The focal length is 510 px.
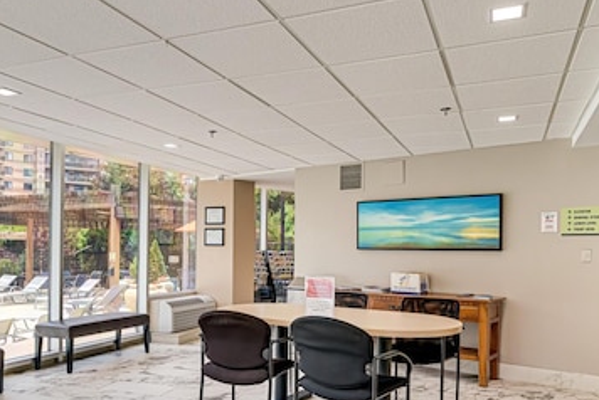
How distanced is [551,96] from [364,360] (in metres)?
2.61

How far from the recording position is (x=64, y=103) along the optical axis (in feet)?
14.5

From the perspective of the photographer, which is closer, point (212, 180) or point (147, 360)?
point (147, 360)

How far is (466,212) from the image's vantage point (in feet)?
19.7

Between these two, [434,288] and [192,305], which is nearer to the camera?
[434,288]

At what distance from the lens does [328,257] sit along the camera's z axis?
22.7 ft

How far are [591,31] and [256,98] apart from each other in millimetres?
2302

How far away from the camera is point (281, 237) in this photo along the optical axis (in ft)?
42.2

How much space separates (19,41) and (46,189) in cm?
349

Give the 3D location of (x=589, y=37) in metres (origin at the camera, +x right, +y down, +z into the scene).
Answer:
(1.65, -0.91, 3.10)

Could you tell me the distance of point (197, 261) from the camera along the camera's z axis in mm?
8700

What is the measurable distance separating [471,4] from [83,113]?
349 cm

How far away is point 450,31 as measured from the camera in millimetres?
2990

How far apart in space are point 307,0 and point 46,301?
5.16 metres

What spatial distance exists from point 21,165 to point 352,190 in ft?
13.5

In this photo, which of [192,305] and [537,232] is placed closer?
[537,232]

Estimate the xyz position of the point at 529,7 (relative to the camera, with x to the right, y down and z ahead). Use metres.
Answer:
(1.15, -0.95, 2.72)

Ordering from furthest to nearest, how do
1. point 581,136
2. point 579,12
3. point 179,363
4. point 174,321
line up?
point 174,321
point 179,363
point 581,136
point 579,12

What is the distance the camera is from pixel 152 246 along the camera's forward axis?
7900 millimetres

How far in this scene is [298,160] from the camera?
6.80m

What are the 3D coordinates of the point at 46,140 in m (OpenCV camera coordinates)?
(-3.02, -0.69, 6.05)

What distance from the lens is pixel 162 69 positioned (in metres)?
3.59

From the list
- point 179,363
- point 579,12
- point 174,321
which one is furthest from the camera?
point 174,321
